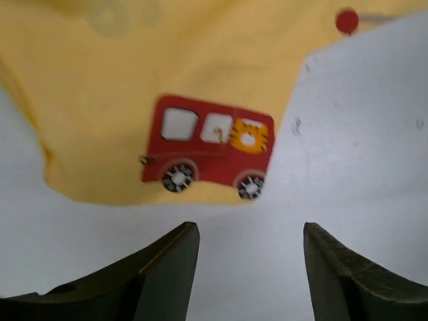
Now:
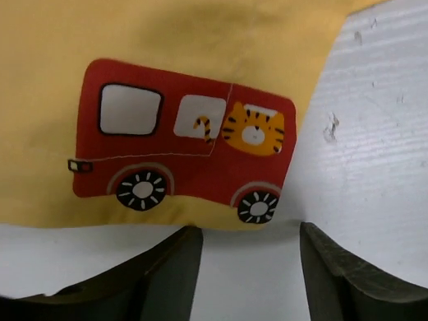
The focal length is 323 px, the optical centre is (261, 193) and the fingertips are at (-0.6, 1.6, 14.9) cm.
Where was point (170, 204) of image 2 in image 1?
[194, 187]
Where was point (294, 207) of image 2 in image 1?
[275, 183]
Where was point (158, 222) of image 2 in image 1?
[185, 200]
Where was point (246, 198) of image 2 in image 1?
[243, 181]
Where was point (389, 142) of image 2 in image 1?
[333, 132]
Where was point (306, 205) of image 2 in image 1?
[283, 179]
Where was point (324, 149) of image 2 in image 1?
[292, 140]
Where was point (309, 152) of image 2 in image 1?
[283, 143]
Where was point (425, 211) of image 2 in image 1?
[360, 176]
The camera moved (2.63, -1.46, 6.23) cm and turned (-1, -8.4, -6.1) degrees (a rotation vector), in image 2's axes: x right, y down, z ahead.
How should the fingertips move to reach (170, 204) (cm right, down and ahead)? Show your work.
Match in image 1: (194, 187)
Lens distortion: small
Without the rotation = (194, 187) rotated by (1, 8.4, 6.1) degrees = (243, 177)
Parallax in x = 243 − 170 = 73 px
Pixels from centre = 243 − 261 = -18 px
Depth = (focal length × move right − pixels from centre × move ahead) / parallax = (323 × 2.63 − (-18) × 6.23) / 73 = (849.49 − (-112.14)) / 73 = 961.63 / 73 = 13.2 cm
Right of the camera = (x − centre x) × depth / focal length = (170 − 261) × 13.2 / 323 = -3.7 cm
Down from the camera = (y − centre y) × depth / focal length = (204 − 193) × 13.2 / 323 = 0.4 cm
Offset = (right, down, depth) − fingertips = (-3.7, 0.4, 13.2) − (-0.6, 1.6, 14.9) = (-3.1, -1.2, -1.7) cm
Between the fingers? no
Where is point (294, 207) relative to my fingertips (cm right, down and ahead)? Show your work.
Match in image 1: (275, 183)
Lens distortion: small
Without the rotation = (275, 183) rotated by (1, 8.4, 6.1) degrees = (324, 181)
Parallax in x = 324 − 294 = 30 px
Pixels from centre = 324 − 261 = 63 px
Depth = (focal length × move right − pixels from centre × move ahead) / parallax = (323 × 2.63 − 63 × 6.23) / 30 = (849.49 − 392.49) / 30 = 457 / 30 = 15.2 cm
Right of the camera = (x − centre x) × depth / focal length = (294 − 261) × 15.2 / 323 = 1.6 cm
Down from the camera = (y − centre y) × depth / focal length = (207 − 193) × 15.2 / 323 = 0.7 cm
Offset = (right, down, depth) − fingertips = (1.6, 0.7, 15.2) − (-0.6, 1.6, 14.9) = (2.2, -0.9, 0.3) cm
Between the fingers? maybe
